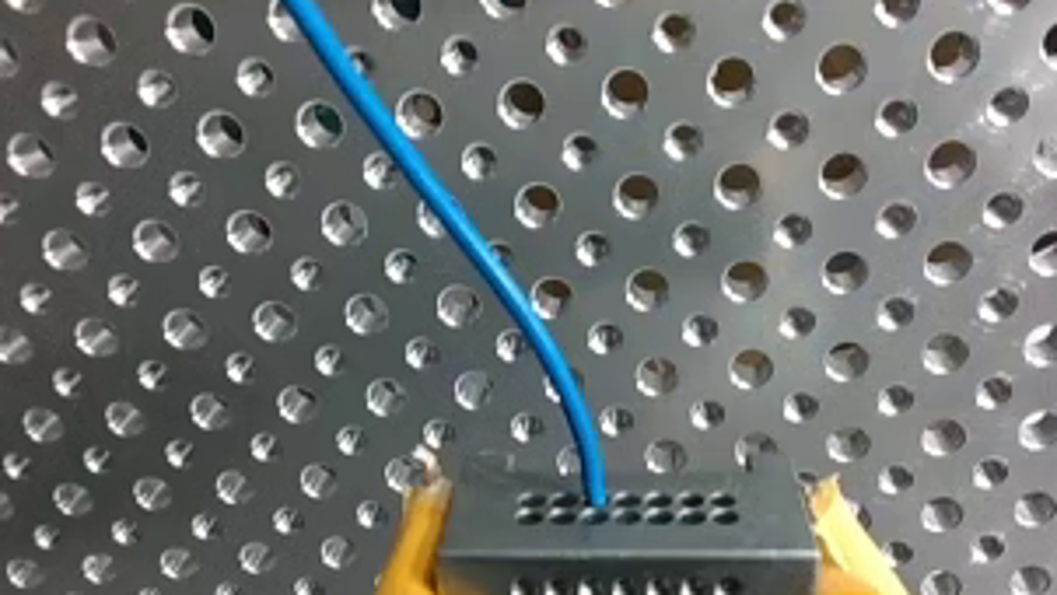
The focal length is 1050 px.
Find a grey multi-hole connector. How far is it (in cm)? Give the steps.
Location: (680, 561)
Opposite edges: (443, 544), (817, 554)
Size in pixels = sqrt((817 - 443)**2 + (554 - 544)**2) = 374 px
Real size ~ 4.3 cm
Distance = focal length * real size / size in pixels = 1050 * 4.3 / 374 = 12.1 cm
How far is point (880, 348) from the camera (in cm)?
22.1
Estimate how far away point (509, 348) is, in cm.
22.8
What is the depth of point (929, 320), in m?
0.217
